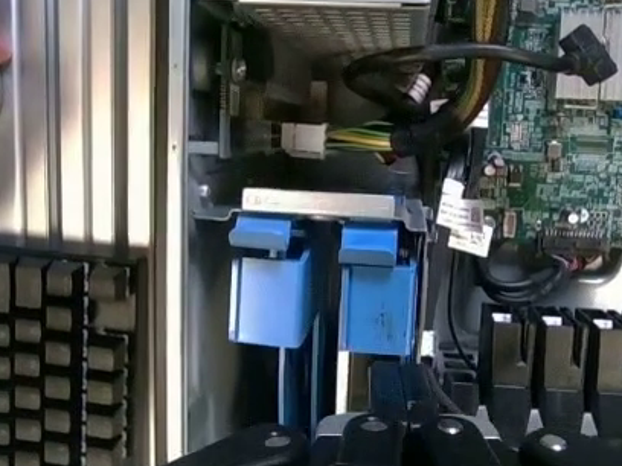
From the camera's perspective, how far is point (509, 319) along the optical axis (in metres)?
0.242

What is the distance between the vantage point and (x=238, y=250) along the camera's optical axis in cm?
18.0

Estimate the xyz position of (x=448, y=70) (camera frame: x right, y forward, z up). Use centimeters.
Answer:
(6.8, 28.8, 8.0)

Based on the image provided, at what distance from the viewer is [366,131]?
23.6 cm

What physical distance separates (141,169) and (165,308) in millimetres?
195

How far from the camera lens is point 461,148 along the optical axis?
0.820 feet

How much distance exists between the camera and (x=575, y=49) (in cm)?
22.7

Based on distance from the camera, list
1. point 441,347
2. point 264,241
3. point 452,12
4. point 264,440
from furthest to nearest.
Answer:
point 441,347 > point 452,12 > point 264,241 > point 264,440

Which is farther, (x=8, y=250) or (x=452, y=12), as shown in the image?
(x=8, y=250)

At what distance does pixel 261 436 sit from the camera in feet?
0.353

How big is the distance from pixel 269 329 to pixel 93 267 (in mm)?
189

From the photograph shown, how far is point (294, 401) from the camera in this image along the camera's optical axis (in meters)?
0.219

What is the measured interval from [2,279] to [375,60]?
24.0 centimetres

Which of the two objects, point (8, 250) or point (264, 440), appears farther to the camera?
point (8, 250)

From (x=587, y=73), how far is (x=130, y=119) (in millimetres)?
243

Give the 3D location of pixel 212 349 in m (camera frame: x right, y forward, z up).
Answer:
(-0.033, 0.209, -0.040)

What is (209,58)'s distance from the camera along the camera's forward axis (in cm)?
17.9

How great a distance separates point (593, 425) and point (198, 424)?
0.499 feet

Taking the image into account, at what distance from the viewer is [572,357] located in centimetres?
23.2

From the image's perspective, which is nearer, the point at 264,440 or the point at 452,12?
the point at 264,440

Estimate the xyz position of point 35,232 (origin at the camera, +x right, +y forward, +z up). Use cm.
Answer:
(-16.3, 36.7, 0.1)

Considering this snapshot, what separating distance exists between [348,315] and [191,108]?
74 millimetres

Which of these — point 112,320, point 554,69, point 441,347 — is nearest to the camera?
point 554,69
